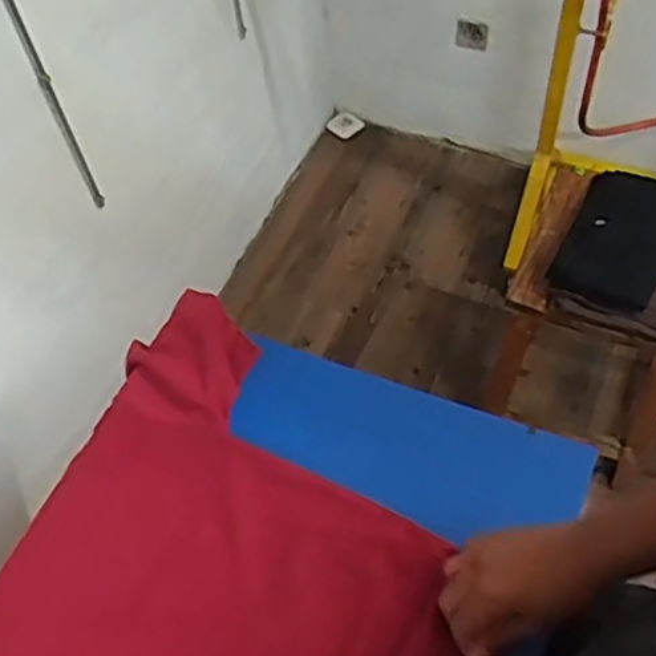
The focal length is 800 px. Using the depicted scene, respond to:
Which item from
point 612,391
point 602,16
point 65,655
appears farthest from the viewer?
point 612,391

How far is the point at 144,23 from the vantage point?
135.7 cm

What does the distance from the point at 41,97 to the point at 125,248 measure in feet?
1.091

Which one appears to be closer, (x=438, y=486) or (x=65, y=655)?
(x=65, y=655)

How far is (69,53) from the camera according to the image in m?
1.225

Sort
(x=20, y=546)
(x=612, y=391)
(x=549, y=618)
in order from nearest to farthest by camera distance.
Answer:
(x=549, y=618), (x=20, y=546), (x=612, y=391)

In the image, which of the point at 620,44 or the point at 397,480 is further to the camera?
the point at 620,44

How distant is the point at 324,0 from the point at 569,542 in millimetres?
1566

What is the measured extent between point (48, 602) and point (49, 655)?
4.7cm

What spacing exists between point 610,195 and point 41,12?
91.2cm

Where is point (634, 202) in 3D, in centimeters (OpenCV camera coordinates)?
(50.4, -20.6, 130.4)

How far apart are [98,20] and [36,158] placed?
24.4 cm

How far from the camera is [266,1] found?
181.4cm

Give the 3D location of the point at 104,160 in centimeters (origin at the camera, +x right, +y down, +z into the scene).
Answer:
(-37.4, -28.2, 135.0)

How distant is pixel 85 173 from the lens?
131.8 centimetres

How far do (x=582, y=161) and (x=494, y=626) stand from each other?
1505 millimetres

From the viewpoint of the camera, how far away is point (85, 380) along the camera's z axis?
1461 mm

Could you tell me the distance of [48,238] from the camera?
133.1cm

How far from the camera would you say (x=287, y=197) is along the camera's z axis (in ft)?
6.648

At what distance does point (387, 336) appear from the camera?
1.840 metres

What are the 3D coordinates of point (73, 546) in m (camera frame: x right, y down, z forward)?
(-0.241, 0.207, 0.778)

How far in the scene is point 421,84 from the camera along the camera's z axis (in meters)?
2.017

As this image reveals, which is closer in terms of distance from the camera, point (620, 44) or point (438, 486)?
point (438, 486)
